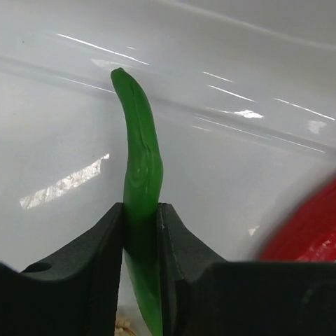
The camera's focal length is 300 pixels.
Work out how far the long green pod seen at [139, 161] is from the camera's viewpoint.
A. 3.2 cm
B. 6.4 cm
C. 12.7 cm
C

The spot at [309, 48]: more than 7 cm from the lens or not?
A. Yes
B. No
A

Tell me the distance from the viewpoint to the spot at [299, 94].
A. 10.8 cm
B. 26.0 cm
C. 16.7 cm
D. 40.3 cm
C

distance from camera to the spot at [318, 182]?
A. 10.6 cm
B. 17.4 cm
B

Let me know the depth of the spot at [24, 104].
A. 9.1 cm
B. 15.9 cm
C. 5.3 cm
B

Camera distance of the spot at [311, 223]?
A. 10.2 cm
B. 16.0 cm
B

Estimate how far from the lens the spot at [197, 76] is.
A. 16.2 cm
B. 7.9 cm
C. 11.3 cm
A

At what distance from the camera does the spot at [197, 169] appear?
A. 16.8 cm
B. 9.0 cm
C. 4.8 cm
A

